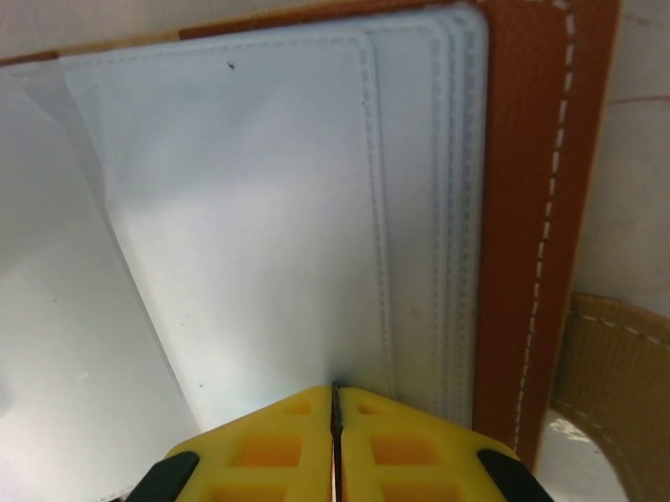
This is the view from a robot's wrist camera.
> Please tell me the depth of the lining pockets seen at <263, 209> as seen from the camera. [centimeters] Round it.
7 centimeters.
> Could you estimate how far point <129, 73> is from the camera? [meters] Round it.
0.07 meters.
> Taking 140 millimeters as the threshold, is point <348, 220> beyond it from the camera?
No.
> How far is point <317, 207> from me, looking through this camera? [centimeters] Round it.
7 centimeters.
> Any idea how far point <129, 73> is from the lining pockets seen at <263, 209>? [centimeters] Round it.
3 centimeters.
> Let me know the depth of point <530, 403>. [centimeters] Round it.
7 centimeters.
